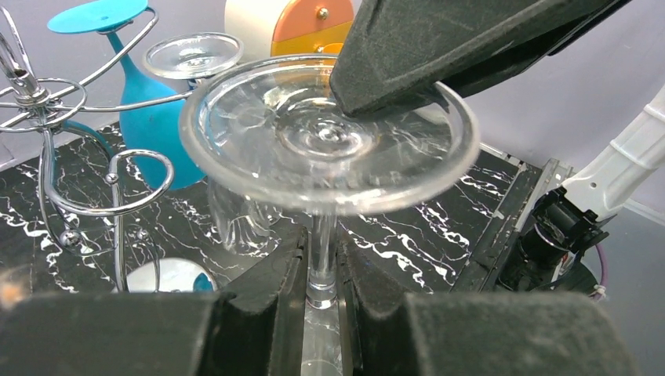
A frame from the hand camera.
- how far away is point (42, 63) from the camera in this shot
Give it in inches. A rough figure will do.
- Looks like 22 in.
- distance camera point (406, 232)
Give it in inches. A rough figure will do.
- Estimated at 23 in.
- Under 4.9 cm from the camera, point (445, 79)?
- No.
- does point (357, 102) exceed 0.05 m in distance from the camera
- Yes.
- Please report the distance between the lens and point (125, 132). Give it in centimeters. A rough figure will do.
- Somewhere near 32 cm.
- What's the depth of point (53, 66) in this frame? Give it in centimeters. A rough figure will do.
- Close to 58 cm.
